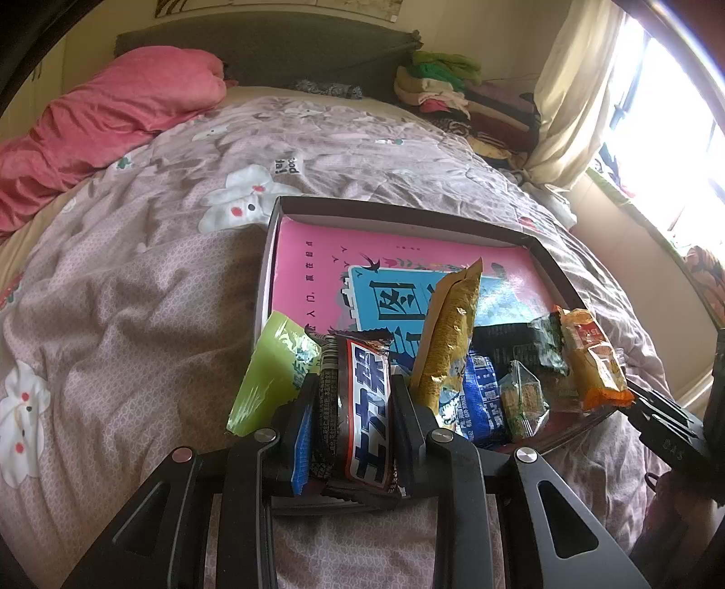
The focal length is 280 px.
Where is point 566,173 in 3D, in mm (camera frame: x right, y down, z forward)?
(1206, -785, 1126)

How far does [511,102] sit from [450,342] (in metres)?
2.03

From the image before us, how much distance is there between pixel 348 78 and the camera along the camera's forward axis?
133.8cm

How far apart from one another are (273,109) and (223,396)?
767 mm

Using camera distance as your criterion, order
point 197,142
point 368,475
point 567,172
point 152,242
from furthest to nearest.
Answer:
point 567,172 → point 197,142 → point 152,242 → point 368,475

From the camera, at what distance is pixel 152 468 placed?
8.3 cm

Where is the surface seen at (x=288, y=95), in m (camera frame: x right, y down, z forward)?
(-0.340, -1.077, 1.068)

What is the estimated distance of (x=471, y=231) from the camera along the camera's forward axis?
0.909ft

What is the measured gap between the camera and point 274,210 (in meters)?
0.20

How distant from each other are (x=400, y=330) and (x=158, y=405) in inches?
6.29

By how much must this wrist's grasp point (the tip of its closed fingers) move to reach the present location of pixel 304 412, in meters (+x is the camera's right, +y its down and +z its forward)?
(-0.017, -0.001, -0.042)

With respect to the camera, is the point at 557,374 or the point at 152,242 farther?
the point at 152,242

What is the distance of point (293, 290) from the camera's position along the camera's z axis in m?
0.19

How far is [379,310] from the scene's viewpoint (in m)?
0.20

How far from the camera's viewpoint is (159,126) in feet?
1.32

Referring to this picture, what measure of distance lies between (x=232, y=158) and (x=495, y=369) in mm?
391

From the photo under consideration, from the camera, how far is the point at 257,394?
0.11 meters

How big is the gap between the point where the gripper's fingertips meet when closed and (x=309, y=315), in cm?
6.8

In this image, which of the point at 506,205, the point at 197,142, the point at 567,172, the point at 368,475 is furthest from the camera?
the point at 567,172

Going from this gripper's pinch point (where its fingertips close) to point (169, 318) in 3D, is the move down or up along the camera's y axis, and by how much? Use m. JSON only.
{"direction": "up", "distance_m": 0.030}

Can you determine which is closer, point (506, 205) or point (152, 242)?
point (152, 242)

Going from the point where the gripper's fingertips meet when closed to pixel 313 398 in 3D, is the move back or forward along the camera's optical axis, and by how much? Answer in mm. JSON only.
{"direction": "back", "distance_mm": 32}

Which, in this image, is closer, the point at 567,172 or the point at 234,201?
the point at 234,201

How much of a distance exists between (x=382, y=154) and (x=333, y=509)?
1.802 feet

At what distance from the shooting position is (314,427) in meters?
0.10

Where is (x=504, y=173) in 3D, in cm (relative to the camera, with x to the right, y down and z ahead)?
(83.9, -77.8, 129.8)

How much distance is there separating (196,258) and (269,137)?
1.151ft
